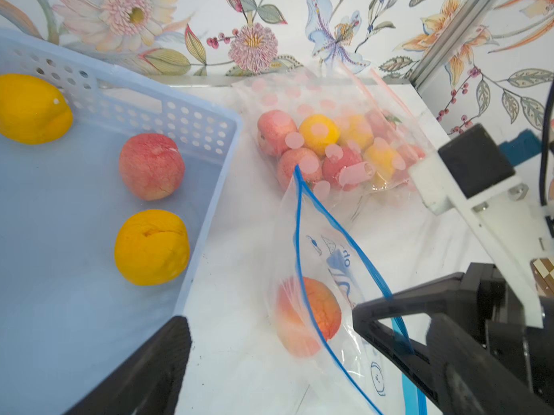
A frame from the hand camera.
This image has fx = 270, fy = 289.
Comparing the pink-red round fruit at column 150, row 167 with the yellow lemon-shaped fruit at column 26, row 107, the object farther away from the gripper's fingertips is the yellow lemon-shaped fruit.
On the horizontal axis of the image, the gripper is positioned relative to the pale blue perforated plastic basket at column 179, row 121 on the right.
The sideways direction that takes the gripper toward the orange round fruit at column 152, row 246 is left.
For the orange round fruit at column 152, row 246 versus the pale blue perforated plastic basket at column 179, row 121 in the camera frame, the vertical direction is down.
